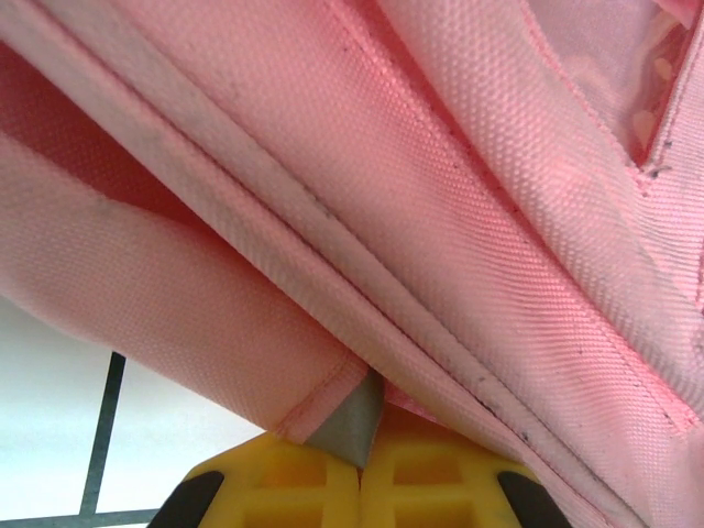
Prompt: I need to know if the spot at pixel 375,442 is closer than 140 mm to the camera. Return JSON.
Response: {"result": true}

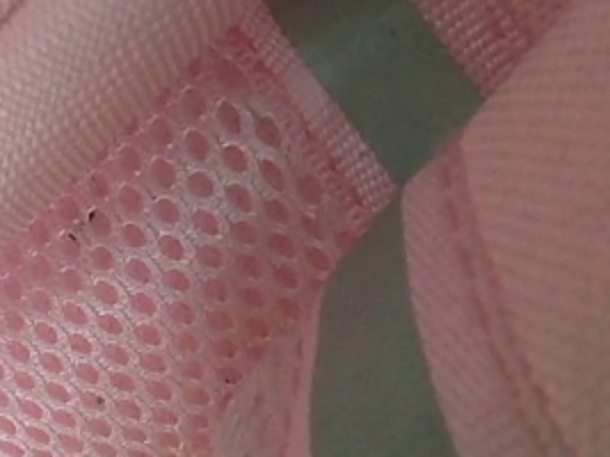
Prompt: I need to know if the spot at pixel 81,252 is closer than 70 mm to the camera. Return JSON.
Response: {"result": false}

